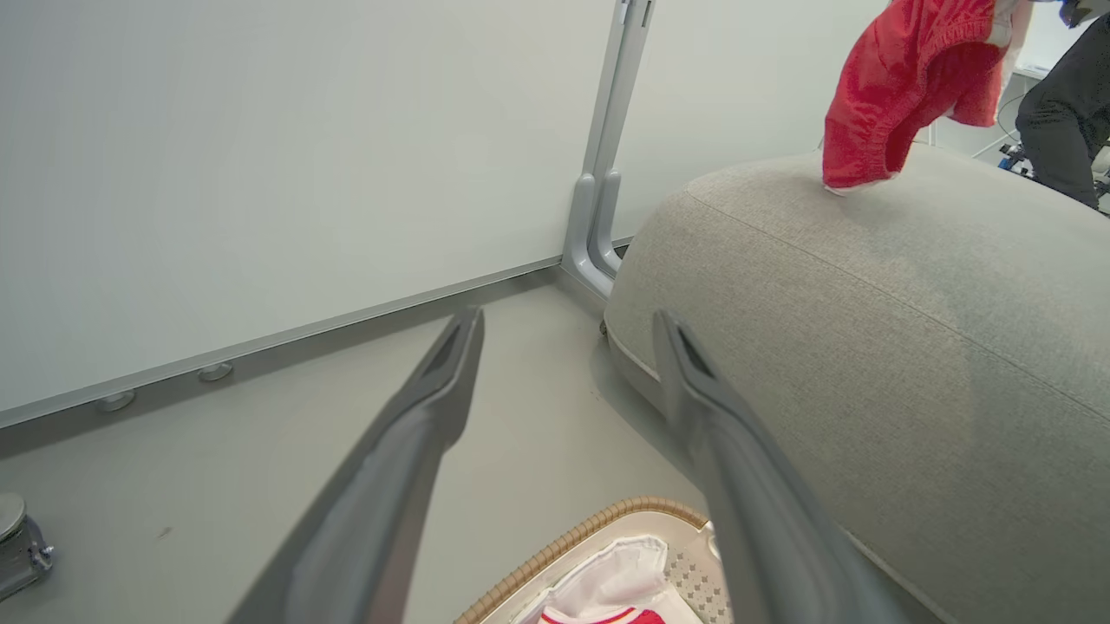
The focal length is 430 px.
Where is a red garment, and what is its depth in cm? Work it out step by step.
Position in the image: (893, 86)
Edges: (844, 65), (995, 117)
Span in pixels = √((995 − 844)² + (117 − 65)²) = 160 px
Actual span ≈ 12.8 cm
Distance from the camera = focal length × actual span ÷ span in pixels = 430 × 12.8 ÷ 160 = 34.4 cm
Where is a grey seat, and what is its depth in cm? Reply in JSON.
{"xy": [867, 346], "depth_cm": 33.6}
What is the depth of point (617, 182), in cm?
72.7
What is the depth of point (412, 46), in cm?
41.9
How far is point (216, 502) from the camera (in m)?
0.388
